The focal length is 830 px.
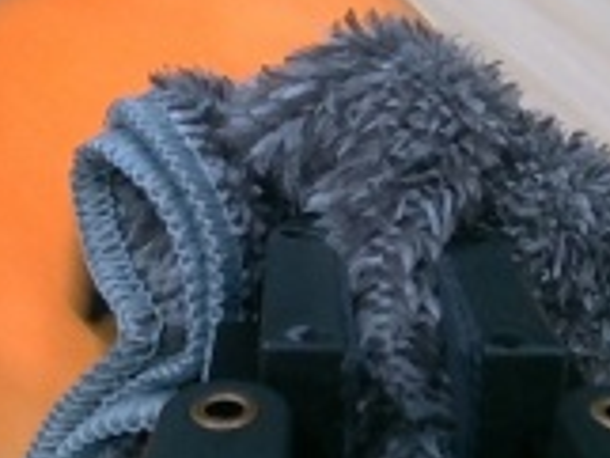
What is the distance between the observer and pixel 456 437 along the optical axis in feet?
0.26

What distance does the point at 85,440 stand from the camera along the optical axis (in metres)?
0.09

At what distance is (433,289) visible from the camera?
0.09 m

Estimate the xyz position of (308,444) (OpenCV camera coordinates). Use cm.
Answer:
(0.0, 1.9, 7.3)

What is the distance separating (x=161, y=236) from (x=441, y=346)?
35mm

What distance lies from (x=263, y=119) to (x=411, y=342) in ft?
0.10

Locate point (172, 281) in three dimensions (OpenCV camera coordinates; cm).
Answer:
(-1.5, 0.6, 9.5)

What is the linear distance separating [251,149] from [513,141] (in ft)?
0.11

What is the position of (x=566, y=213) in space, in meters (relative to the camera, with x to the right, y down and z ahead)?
(0.032, -0.002, 0.101)

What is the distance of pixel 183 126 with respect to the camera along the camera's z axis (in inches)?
3.81

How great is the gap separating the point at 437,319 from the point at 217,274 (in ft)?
0.08

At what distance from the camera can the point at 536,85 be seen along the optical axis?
0.27 metres

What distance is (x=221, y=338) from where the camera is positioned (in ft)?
0.27

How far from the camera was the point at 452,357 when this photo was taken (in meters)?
0.08

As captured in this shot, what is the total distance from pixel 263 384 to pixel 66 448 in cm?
2.9

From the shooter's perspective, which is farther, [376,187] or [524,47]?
[524,47]

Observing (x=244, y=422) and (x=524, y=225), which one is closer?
(x=244, y=422)

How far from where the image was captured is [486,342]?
0.07m

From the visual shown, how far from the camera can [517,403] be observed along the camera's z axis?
7.2cm

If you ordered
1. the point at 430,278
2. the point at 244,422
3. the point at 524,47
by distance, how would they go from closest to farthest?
1. the point at 244,422
2. the point at 430,278
3. the point at 524,47

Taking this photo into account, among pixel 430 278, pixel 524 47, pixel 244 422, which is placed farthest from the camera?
pixel 524 47

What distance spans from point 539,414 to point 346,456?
0.02 meters
